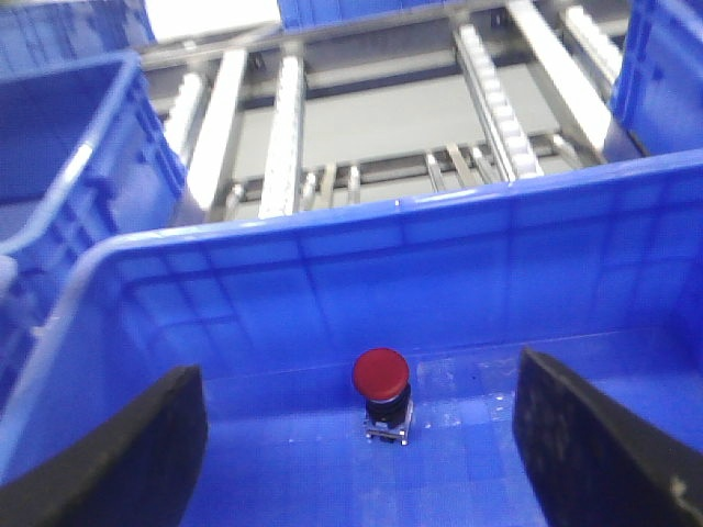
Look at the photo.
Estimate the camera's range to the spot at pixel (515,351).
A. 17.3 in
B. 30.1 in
A. 17.3 in
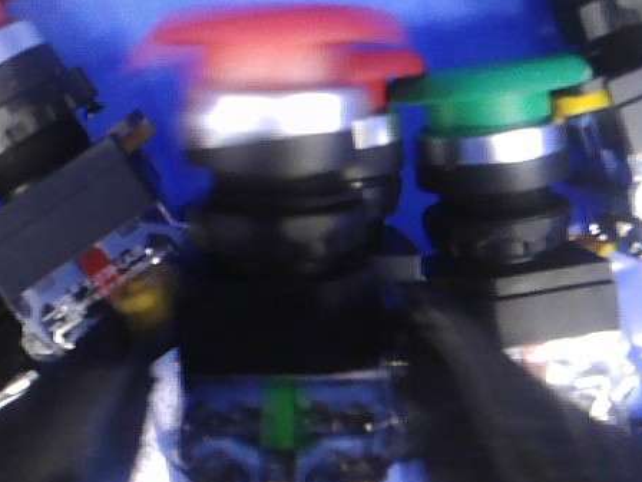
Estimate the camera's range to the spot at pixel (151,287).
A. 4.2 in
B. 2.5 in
A. 4.2 in
